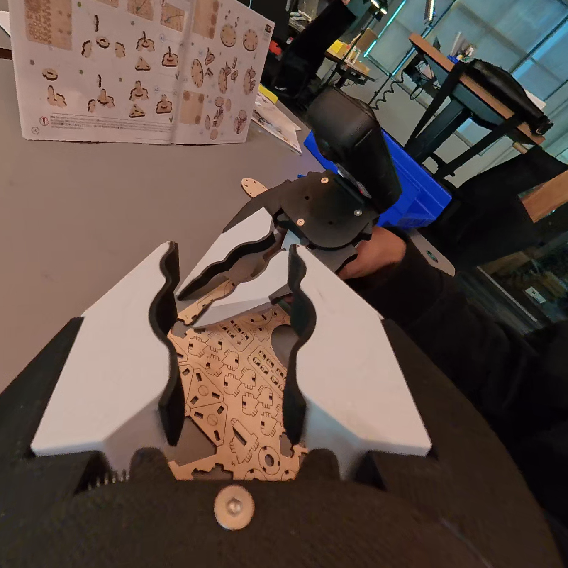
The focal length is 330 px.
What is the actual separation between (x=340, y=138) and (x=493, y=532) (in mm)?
177

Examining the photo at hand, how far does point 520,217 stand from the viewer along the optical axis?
8.283 feet

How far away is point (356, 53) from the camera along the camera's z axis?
4.171 m

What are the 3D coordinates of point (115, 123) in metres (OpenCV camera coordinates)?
(-0.182, -0.172, 0.335)

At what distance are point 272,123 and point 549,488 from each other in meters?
0.686

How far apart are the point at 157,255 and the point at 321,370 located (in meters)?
0.072

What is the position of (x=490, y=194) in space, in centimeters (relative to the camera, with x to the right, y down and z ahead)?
(114.4, -50.6, 206.9)

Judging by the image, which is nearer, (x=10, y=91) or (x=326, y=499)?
(x=326, y=499)

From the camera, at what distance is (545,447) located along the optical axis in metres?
0.308

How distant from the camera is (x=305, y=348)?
85 millimetres

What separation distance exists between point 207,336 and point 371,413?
0.206 meters

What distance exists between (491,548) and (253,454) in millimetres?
194

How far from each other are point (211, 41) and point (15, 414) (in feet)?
1.517

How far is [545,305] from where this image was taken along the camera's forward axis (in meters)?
4.382

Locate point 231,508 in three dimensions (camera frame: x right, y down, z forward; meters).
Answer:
(-0.009, 0.035, 0.052)

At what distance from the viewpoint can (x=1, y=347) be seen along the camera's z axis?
166 millimetres

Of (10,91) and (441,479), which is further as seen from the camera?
(10,91)

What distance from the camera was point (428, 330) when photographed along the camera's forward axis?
35.5 cm

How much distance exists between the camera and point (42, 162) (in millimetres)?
263

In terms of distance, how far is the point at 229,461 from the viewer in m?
0.211
